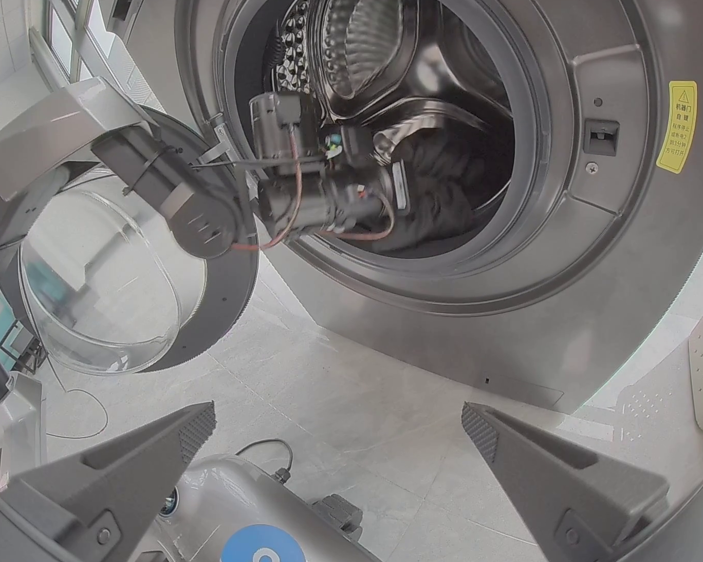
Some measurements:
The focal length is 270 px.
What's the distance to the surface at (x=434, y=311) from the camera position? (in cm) 34.5
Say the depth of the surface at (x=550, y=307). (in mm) 229
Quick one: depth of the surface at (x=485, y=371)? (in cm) 39.8
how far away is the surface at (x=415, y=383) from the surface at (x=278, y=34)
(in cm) 60.3
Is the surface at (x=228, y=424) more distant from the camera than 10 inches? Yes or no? yes
